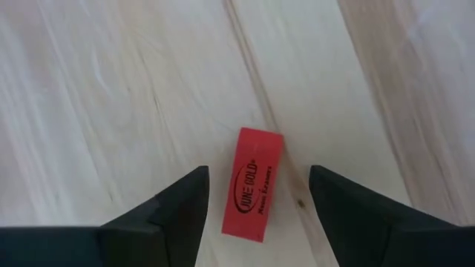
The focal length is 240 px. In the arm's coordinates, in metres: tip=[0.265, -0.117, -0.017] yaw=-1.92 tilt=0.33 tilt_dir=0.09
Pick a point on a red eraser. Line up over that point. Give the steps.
Red eraser: at (252, 184)
Where the gripper would land: (261, 177)
Gap right in the picture: about -0.003 m
Gap up in the picture: about -0.002 m
Picture right, in the arm's axes = (cos(yaw), sin(yaw)) = (cos(-1.92), sin(-1.92)) = (-0.342, -0.940)
Picture up, in the arm's axes = (-sin(yaw), cos(yaw)) = (0.940, -0.342)
Move = gap right * picture right + gap up * picture up = -0.003 * (-0.342, -0.940) + (-0.002) * (0.940, -0.342) = (-0.001, 0.004) m
Goal = tip + move = (0.265, -0.117) + (-0.001, 0.004) = (0.264, -0.113) m
Length of the move = sqrt((-0.001)^2 + 0.004^2) = 0.004 m
Already lined up (within 0.02 m)? 0.004 < 0.02, so yes
